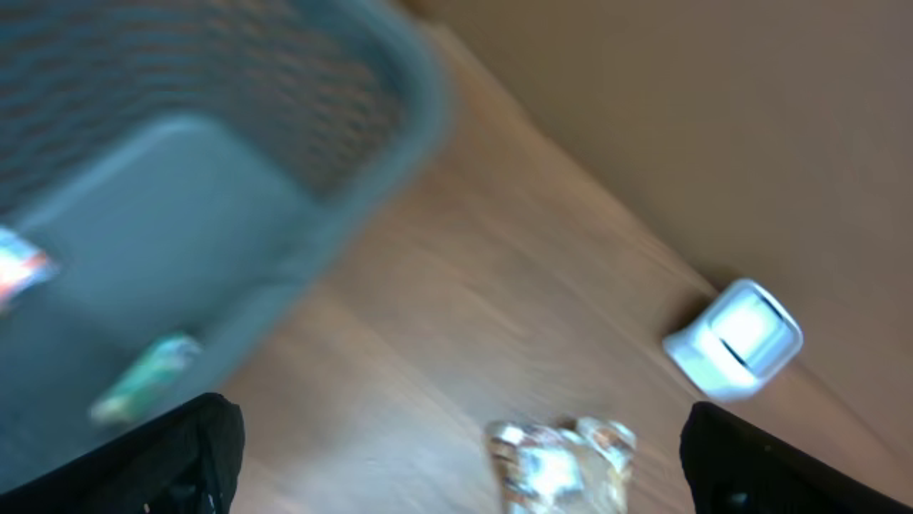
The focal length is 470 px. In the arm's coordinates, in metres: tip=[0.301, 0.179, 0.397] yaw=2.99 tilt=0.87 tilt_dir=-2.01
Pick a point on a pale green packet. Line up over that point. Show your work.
Pale green packet: at (124, 401)
Spot straight below the gripper: (323, 433)
Error right in the picture ~ -0.168 m
Error up in the picture ~ 0.023 m
Picture right, in the arm's axes = (cos(yaw), sin(yaw)) = (cos(2.99), sin(2.99)) = (-0.989, 0.151)
Picture up, in the arm's axes = (-sin(yaw), cos(yaw)) = (-0.151, -0.989)
Move = error right * picture right + error up * picture up = -0.168 * (-0.989, 0.151) + 0.023 * (-0.151, -0.989) = (0.163, -0.048) m
Target = tip + move = (0.301, 0.179) + (0.163, -0.048) = (0.464, 0.131) m
Distance to move = sqrt(0.163**2 + (-0.048)**2) = 0.170 m
Lined up before moving (within 0.02 m)? 0.170 >= 0.02, so no
